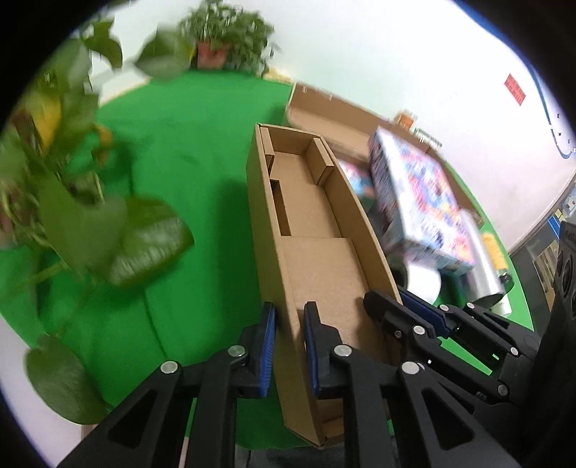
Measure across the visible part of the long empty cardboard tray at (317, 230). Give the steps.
True size ≈ 9.1 cm
Edges: (259, 290), (389, 268)
Size in the image = √((389 - 259)² + (290 - 268)²) = 132 px
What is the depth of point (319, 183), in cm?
22.7
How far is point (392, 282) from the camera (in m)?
0.137
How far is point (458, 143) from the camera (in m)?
0.896
